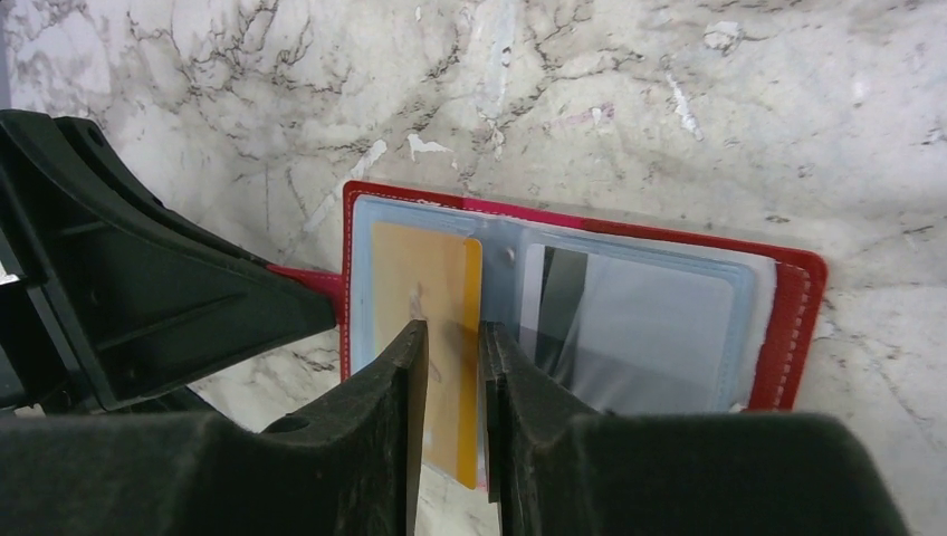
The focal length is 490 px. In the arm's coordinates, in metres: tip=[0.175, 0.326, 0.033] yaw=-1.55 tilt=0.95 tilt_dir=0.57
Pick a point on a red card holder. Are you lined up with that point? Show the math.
Red card holder: pixel (800, 265)
Going straight down, the gripper lands at: (472, 325)
Gap right in the picture: about 0.087 m
Gap up in the picture: about 0.022 m
Picture right, in the arm's axes = (cos(yaw), sin(yaw)) = (cos(-1.55), sin(-1.55)) = (0.021, -1.000)
Picture up, in the arm's axes = (-sin(yaw), cos(yaw)) = (1.000, 0.021)
Move = gap right * picture right + gap up * picture up = 0.087 * (0.021, -1.000) + 0.022 * (1.000, 0.021) = (0.024, -0.087) m
Target = tip + move = (0.175, 0.326) + (0.024, -0.087) = (0.199, 0.239) m
Length of the move = sqrt(0.024^2 + (-0.087)^2) = 0.090 m
Lined up (within 0.02 m)? 0.090 >= 0.02, so no
